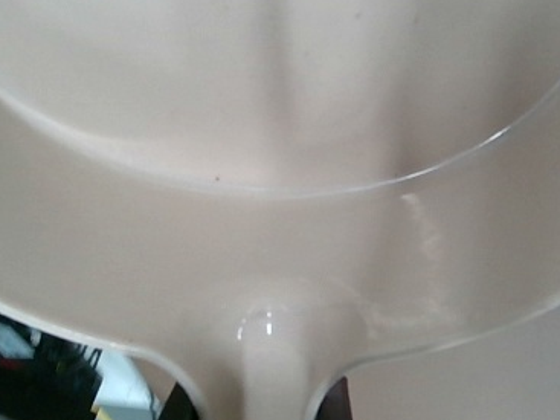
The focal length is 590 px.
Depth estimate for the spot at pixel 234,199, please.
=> 18.4 centimetres
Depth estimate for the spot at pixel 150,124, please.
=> 18.0 centimetres
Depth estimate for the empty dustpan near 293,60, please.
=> 16.9 centimetres
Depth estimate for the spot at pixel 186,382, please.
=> 14.2 centimetres
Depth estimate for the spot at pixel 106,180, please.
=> 17.9 centimetres
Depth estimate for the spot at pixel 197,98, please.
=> 17.6 centimetres
